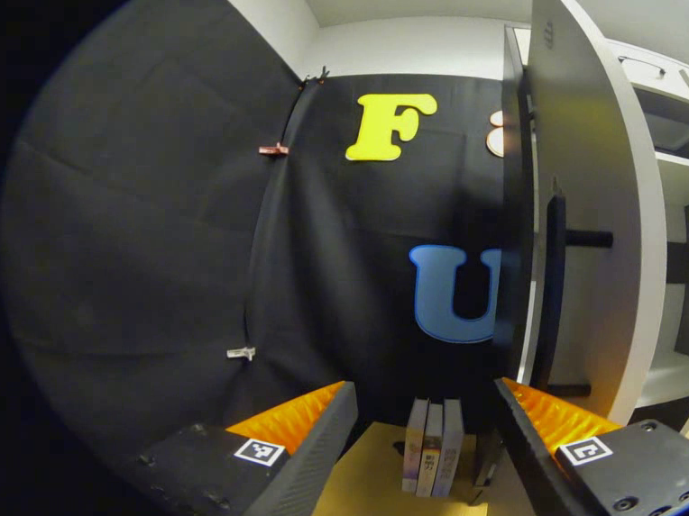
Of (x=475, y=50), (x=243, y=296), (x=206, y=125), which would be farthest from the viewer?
(x=475, y=50)

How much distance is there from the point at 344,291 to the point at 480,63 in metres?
1.222

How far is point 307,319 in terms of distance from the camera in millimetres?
813

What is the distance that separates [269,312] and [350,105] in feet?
2.825

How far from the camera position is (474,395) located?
2.194 feet

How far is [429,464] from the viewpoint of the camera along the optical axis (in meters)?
0.379

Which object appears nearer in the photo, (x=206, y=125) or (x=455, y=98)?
(x=206, y=125)

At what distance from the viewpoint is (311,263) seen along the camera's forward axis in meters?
0.839

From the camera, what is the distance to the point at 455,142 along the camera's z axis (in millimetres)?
824

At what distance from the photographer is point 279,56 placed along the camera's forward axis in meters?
0.811

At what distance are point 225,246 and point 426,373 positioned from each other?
66.9 cm

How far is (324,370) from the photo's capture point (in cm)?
78.3

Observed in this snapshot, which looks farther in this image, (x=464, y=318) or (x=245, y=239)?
(x=245, y=239)

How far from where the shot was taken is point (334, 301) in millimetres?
811

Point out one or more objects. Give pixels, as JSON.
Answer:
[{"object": "wooden table", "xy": [372, 507]}]

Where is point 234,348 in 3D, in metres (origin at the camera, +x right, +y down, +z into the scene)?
(-0.325, 0.282, 0.746)

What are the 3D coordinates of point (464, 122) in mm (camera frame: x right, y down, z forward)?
(388, -543, 833)

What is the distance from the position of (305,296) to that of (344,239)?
217mm
